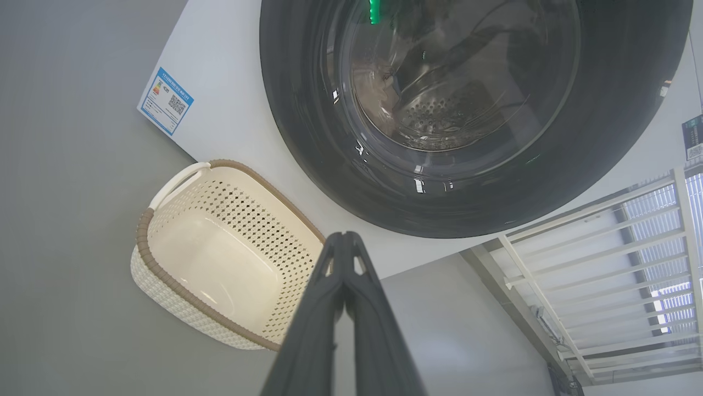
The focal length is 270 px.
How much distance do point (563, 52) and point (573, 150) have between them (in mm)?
117

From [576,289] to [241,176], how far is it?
197.4cm

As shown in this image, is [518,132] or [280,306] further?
[280,306]

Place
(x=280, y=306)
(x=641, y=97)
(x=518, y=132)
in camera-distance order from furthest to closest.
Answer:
1. (x=280, y=306)
2. (x=518, y=132)
3. (x=641, y=97)

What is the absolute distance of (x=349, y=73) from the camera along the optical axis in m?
0.367

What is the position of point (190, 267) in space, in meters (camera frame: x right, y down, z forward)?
(-0.264, 0.125, 0.435)

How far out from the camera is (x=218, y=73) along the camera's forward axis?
15.21 inches

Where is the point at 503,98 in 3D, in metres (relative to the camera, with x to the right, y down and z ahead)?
(0.206, -0.125, 0.353)

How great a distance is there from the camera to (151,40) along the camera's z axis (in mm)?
539

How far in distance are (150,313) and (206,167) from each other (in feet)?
0.712

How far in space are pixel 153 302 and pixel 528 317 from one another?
2.055 meters

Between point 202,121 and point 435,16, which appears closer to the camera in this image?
point 435,16

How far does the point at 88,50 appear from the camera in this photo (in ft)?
1.470

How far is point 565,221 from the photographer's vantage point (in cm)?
138.9

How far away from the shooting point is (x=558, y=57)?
300mm

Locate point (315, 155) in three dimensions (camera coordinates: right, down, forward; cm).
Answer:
(-5.1, -5.3, 39.3)

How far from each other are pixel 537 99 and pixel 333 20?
275 millimetres

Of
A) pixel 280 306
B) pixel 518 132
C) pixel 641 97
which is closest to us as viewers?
pixel 641 97

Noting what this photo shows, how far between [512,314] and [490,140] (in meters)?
1.777

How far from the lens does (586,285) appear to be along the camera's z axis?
1.502m

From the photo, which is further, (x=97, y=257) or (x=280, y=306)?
(x=280, y=306)

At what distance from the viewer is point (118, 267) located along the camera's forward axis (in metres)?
0.359

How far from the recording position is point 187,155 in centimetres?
51.5
